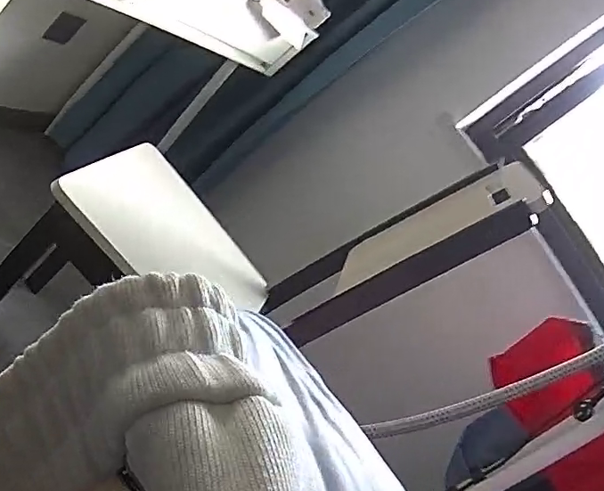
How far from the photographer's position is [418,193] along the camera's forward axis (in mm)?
1757

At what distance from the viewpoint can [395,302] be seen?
5.738 ft

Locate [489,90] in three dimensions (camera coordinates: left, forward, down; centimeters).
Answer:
(-50.1, 171.3, -42.9)

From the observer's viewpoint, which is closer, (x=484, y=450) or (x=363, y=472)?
(x=363, y=472)

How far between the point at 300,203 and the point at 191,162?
0.321 m

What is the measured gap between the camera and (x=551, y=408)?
114.1 centimetres

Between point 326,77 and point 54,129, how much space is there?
31.62 inches

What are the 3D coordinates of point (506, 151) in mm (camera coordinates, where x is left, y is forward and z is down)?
(-559, 1769, -272)

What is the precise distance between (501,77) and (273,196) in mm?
715

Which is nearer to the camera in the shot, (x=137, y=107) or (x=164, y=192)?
(x=164, y=192)

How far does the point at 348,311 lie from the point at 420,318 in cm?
76.9

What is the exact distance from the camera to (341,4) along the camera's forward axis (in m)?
1.720

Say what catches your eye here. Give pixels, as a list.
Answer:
- white sweatpants (207, 468)

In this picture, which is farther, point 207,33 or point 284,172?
point 284,172

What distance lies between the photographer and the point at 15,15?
4.741 ft

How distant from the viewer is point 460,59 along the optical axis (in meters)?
1.731

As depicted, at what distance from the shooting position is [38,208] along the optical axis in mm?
1624

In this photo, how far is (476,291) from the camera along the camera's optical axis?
1674 millimetres
